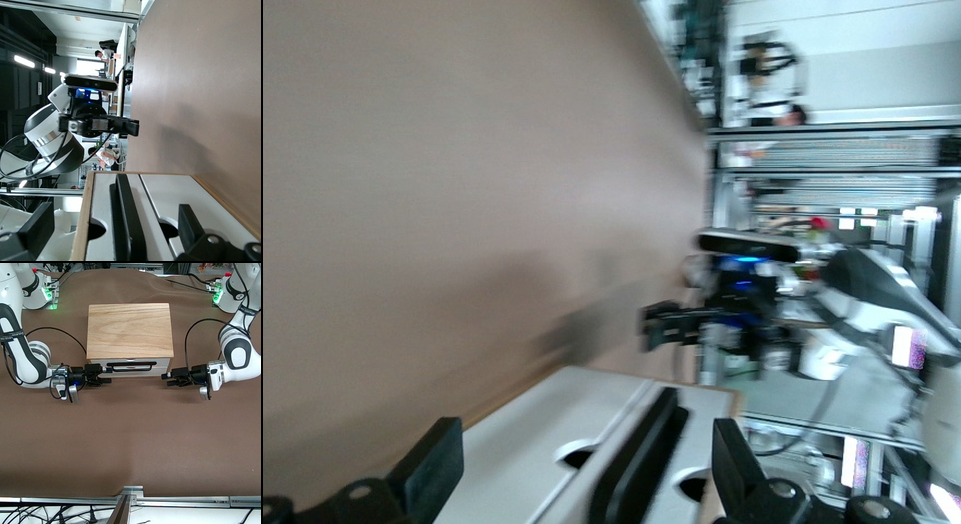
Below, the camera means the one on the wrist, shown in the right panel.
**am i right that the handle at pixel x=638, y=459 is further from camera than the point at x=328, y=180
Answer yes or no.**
Yes.

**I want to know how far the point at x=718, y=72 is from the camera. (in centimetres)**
Looks like 130.5 centimetres.

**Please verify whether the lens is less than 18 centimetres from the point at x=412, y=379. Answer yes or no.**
No.

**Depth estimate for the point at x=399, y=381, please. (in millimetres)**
It's about 274 millimetres away.

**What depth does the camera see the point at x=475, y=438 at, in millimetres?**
Looks like 314 millimetres.

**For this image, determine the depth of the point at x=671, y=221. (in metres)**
I'd estimate 1.010 metres.

